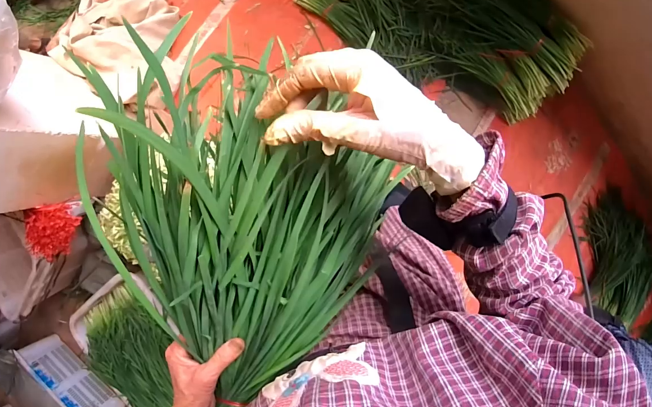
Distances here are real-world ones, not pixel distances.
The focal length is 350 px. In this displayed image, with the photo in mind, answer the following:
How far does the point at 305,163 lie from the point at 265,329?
17.1cm

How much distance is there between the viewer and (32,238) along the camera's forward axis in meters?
0.705

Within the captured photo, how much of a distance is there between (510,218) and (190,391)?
0.351 metres

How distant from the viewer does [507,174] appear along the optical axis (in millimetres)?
1250

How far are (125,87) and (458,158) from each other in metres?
1.390

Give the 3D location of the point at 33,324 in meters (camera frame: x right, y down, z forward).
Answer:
(-1.609, 0.720, 1.338)

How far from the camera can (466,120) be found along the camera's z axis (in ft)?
3.997

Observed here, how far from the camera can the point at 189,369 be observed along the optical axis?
32.6cm

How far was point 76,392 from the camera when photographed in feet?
3.986

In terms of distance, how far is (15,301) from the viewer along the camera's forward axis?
0.963 metres

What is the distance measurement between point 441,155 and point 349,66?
84 mm

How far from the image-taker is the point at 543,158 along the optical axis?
1235mm

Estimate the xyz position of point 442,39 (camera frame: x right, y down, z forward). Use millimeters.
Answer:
(421, -539, 1034)

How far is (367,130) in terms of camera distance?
221 millimetres

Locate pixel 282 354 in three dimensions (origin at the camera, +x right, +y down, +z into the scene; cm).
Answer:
(-4.2, 16.8, 35.8)

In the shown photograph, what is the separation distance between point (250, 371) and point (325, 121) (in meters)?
0.284

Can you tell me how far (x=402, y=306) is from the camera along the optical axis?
0.436 m
